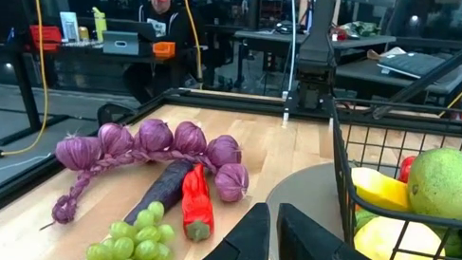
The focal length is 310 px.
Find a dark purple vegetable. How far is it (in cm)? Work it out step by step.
Location: (162, 192)
Endpoints: (150, 186), (174, 205)
Span in the image = √((174 − 150)² + (205 − 186)²) = 31 px
Real span ≈ 4.1 cm
Depth = focal length × real span / span in the image = 310 × 4.1 / 31 = 41.0 cm
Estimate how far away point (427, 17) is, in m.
2.707
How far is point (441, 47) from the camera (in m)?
2.279
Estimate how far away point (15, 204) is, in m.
0.392
